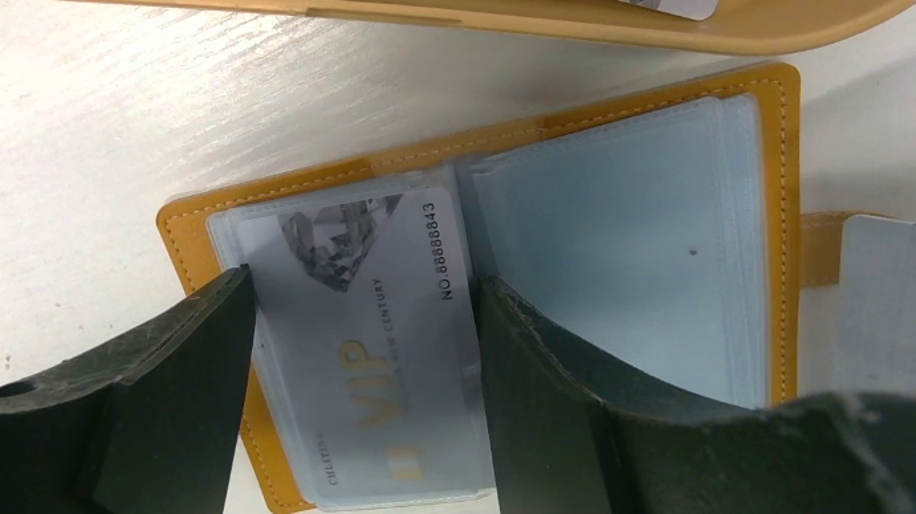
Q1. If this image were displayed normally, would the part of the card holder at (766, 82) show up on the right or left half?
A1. Right

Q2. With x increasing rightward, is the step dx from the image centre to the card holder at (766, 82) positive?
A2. Yes

